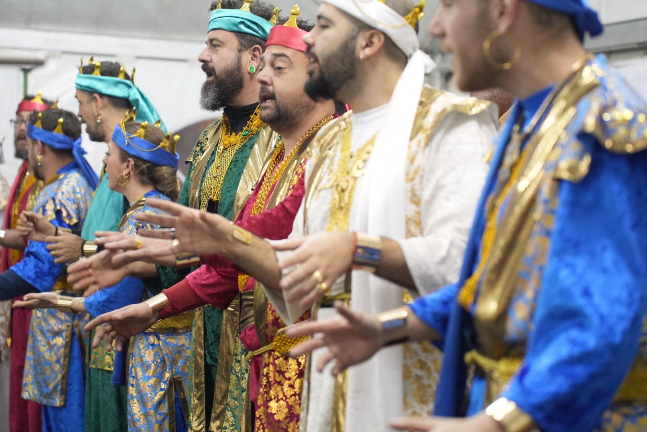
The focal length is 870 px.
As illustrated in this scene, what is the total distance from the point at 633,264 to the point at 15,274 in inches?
165

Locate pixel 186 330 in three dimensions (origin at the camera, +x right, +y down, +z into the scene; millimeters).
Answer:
(-647, 540, 4124)

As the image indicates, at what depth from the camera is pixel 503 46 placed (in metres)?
1.62

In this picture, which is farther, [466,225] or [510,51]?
[466,225]

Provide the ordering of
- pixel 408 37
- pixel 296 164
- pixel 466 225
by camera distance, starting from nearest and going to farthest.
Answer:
pixel 466 225 → pixel 408 37 → pixel 296 164

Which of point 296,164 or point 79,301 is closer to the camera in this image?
point 296,164

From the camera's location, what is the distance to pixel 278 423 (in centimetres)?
275

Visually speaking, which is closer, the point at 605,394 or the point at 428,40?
the point at 605,394

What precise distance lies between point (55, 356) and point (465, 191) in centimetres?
352

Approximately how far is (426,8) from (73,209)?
127 inches

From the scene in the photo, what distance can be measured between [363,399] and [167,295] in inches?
62.6

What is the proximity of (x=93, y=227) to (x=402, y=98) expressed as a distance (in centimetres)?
292

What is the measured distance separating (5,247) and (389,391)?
4.18m

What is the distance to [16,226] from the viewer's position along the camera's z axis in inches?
232

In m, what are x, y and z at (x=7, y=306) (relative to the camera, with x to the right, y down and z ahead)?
(-2.18, 0.62, 6.01)

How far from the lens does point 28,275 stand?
4883 millimetres

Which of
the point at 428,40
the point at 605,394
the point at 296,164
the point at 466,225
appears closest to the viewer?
the point at 605,394

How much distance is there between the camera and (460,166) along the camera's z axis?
2131 mm

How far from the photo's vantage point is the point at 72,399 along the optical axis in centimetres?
497

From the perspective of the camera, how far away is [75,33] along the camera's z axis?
23.5 feet

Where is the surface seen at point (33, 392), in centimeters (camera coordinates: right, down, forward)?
(-166, 102, 501)

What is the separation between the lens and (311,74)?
8.30 feet

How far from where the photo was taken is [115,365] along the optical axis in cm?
420
